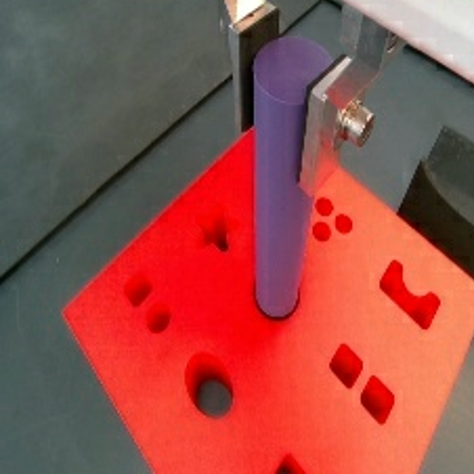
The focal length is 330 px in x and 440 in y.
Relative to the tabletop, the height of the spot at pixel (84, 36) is 8.4 cm.
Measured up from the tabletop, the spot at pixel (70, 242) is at 0.0 cm.
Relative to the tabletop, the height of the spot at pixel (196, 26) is 5.0 cm.
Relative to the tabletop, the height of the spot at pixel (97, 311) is 4.9 cm.
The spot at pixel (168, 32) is 5.8 cm above the tabletop.
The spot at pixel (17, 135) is 6.1 cm above the tabletop.
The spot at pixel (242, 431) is 4.9 cm above the tabletop.
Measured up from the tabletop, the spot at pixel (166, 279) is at 4.8 cm.
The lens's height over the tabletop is 27.5 cm.
